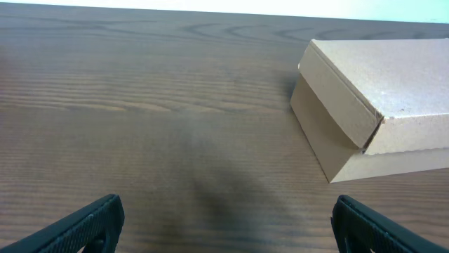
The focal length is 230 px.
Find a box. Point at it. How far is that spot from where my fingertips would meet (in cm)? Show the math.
Where the fingertips would meet: pixel (223, 207), depth ~ 9.5 cm
Box: pixel (370, 98), depth ~ 19.3 cm
Ahead = object depth - fingertip depth = 19.3 - 9.5 = 9.8 cm
Right of the fingertips ~ 12.4 cm
Down from the fingertips ~ -5.8 cm
Distance = sqrt(ahead**2 + right**2 + down**2) = sqrt(9.8**2 + 12.4**2 + (-5.8)**2) = 16.8 cm
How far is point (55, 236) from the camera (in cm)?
6.1
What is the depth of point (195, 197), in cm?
23.5
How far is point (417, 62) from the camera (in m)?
0.241
